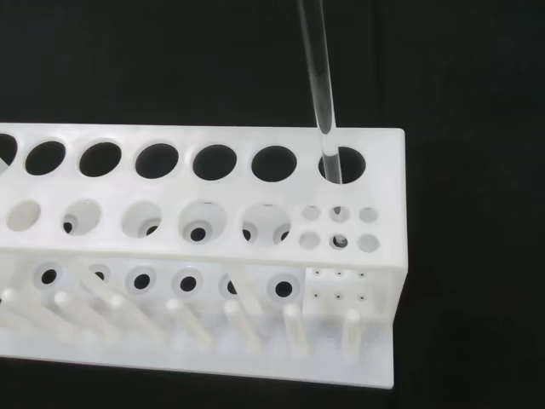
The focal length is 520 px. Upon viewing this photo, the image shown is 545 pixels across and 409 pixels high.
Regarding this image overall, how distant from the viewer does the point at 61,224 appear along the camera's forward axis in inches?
9.45

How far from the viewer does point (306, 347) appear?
0.269m

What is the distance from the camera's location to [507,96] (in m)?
0.354

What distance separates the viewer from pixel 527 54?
0.370 metres

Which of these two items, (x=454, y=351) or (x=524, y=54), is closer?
(x=454, y=351)

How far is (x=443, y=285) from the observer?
294 millimetres

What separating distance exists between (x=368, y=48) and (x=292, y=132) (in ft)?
0.569

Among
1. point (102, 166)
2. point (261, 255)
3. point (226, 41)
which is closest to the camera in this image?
point (261, 255)

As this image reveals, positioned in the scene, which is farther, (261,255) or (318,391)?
(318,391)

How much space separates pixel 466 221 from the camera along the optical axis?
0.312 metres

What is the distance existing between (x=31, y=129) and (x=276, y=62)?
189 millimetres

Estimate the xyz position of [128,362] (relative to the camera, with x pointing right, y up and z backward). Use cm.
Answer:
(-8.1, -8.7, -28.9)

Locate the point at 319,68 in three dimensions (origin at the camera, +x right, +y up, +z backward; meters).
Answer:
(0.017, 0.051, -0.193)

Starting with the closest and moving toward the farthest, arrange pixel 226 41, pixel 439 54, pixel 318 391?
pixel 318 391, pixel 439 54, pixel 226 41

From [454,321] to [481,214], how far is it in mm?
70

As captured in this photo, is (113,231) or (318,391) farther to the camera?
(318,391)

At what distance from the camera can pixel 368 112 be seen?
0.359 m

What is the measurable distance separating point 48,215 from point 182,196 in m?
0.063

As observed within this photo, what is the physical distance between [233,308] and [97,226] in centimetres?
7.2

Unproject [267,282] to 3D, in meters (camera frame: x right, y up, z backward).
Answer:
(-0.004, -0.045, -0.302)

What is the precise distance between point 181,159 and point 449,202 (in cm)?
16.8

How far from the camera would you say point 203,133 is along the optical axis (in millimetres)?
255

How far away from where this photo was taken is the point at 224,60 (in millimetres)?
398
